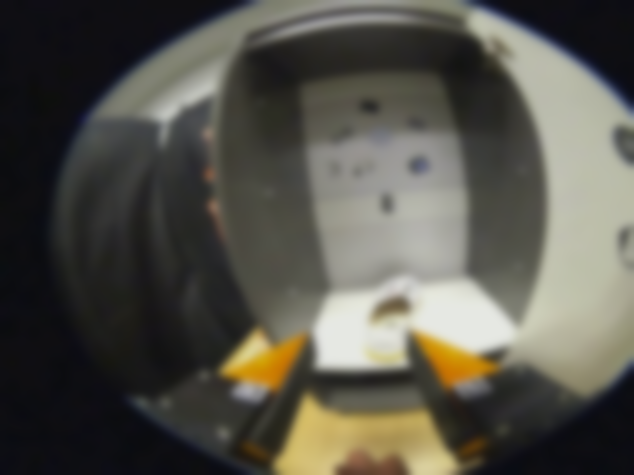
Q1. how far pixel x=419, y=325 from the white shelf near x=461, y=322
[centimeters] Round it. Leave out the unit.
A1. 7

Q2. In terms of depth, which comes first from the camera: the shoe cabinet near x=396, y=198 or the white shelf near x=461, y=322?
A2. white shelf

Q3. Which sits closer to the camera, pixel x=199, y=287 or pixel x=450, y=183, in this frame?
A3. pixel x=450, y=183

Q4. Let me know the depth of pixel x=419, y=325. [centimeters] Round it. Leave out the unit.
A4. 28

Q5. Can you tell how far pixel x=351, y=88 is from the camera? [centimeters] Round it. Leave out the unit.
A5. 38

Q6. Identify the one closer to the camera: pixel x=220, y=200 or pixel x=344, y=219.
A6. pixel x=220, y=200

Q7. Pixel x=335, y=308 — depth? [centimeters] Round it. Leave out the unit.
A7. 39

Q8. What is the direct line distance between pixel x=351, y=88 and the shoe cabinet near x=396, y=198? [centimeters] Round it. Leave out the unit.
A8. 32

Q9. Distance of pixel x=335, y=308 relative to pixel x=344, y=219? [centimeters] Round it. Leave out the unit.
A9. 21

